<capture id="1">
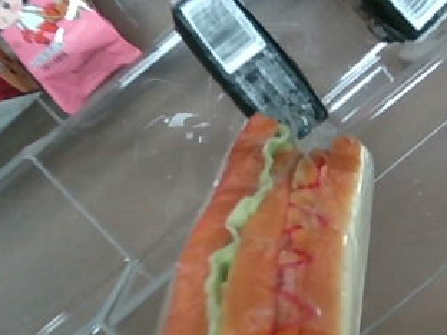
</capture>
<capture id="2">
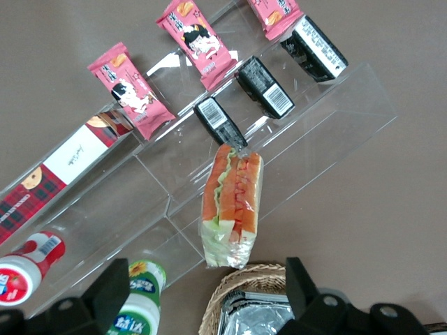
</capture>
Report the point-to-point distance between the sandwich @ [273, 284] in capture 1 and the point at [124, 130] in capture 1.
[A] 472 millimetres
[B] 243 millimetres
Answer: B
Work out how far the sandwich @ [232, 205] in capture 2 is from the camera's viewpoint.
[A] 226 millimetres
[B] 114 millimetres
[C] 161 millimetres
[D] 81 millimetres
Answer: A
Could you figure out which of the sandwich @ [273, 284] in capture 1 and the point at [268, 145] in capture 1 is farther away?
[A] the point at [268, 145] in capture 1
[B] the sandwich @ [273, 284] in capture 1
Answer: A
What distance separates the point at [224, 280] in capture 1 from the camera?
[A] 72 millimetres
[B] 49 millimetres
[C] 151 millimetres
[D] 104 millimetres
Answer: C
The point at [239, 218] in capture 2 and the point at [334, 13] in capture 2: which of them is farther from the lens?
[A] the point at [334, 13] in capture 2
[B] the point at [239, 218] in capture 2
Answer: A
